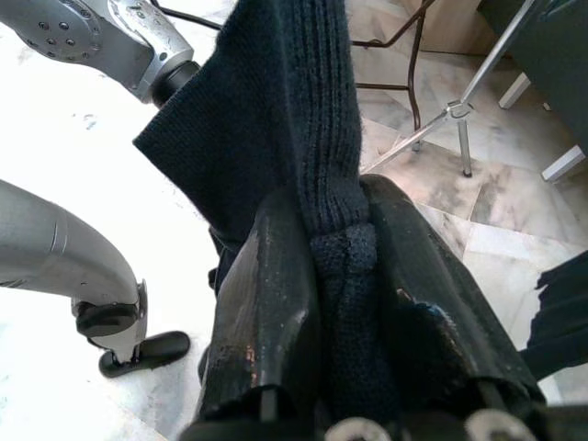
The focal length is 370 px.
Along the viewing axis, the surface at (174,82) lies beyond the surface at (386,381) by twenty-two centimetres.
Given the surface at (528,221) and the surface at (327,125), the farther one from the lens is the surface at (528,221).
Seen from the camera, of the surface at (229,428) and the surface at (258,28) the further one is the surface at (258,28).
